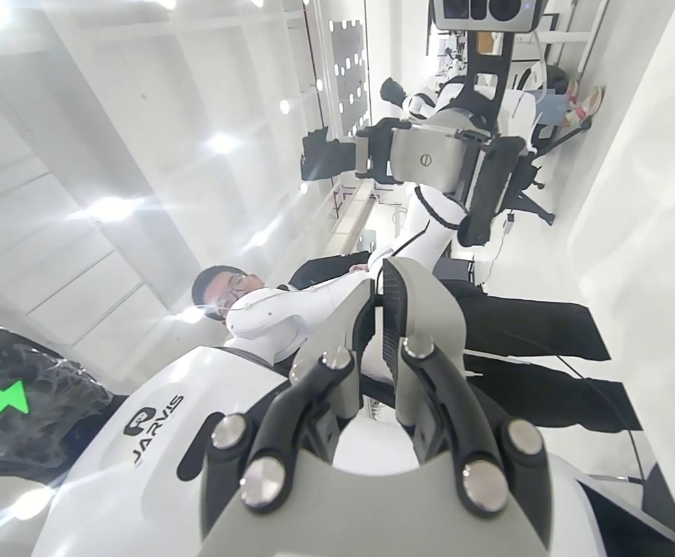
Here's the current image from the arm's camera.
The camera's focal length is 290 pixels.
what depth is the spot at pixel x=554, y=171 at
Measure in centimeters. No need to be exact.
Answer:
Depth: 219 cm.
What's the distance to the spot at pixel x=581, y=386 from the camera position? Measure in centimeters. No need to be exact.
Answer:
Somewhere near 70 cm.
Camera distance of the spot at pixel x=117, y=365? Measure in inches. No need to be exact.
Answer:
Somewhere near 160 in.
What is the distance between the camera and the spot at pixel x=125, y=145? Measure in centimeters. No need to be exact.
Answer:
Its depth is about 396 cm.
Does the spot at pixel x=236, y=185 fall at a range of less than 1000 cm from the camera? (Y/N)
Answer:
Y
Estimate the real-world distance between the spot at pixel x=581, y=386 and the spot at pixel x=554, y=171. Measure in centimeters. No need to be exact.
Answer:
Straight line: 223 cm.
